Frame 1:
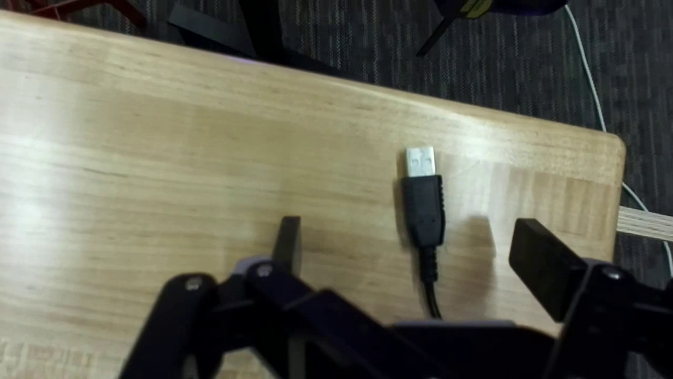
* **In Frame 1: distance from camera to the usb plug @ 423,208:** 16.0 cm
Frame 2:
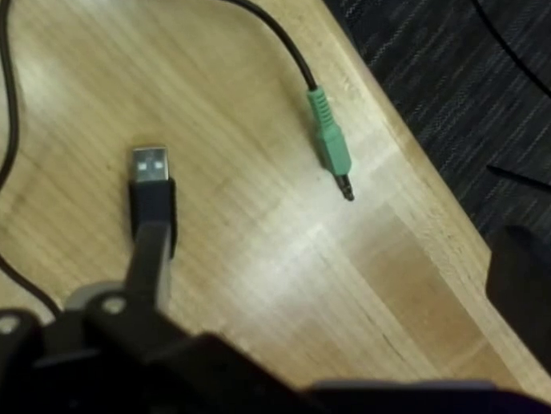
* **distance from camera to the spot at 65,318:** 11.5 cm
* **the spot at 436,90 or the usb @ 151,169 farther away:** the spot at 436,90
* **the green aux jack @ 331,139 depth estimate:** 21.9 cm
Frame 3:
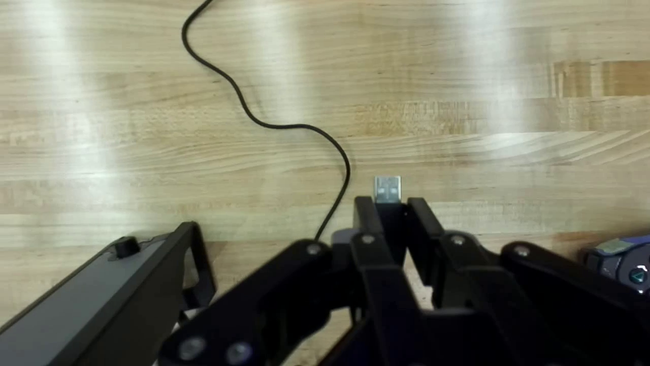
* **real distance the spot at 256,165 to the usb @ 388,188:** 14.6 cm
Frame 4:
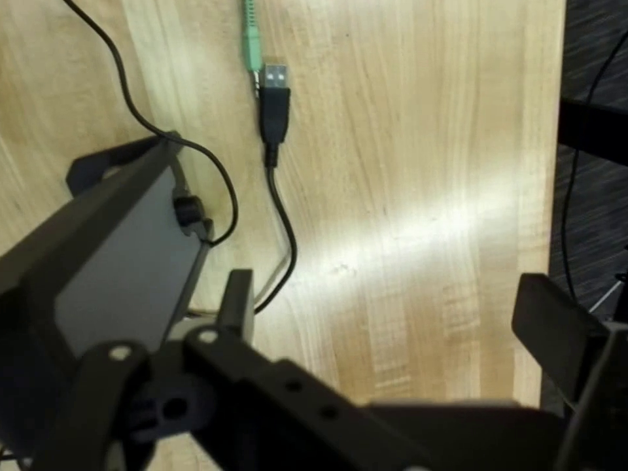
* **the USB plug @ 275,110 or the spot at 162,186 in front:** the spot at 162,186
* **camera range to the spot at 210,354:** 10.5 cm
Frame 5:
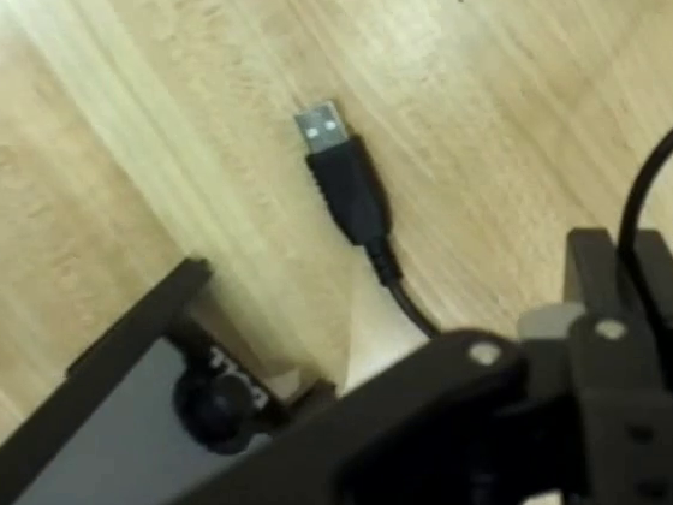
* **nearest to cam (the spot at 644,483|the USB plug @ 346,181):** the spot at 644,483
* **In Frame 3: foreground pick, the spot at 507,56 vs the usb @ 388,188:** the usb @ 388,188
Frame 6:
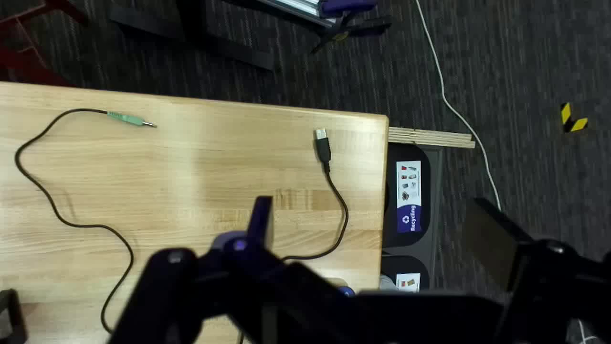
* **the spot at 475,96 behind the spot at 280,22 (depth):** 21.6 cm
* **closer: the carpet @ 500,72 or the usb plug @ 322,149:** the usb plug
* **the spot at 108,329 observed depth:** 40.0 cm
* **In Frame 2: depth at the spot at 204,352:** 9.2 cm
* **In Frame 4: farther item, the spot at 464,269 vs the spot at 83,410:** the spot at 464,269
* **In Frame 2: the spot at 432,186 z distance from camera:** 24.8 cm
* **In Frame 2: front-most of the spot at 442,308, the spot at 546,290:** the spot at 546,290
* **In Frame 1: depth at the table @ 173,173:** 16.1 cm
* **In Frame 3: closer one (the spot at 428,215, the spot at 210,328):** the spot at 210,328
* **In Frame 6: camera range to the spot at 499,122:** 168.9 cm
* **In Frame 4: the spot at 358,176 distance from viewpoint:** 29.1 cm
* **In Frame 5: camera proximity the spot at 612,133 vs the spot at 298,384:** the spot at 612,133
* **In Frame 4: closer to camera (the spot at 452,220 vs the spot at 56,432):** the spot at 56,432
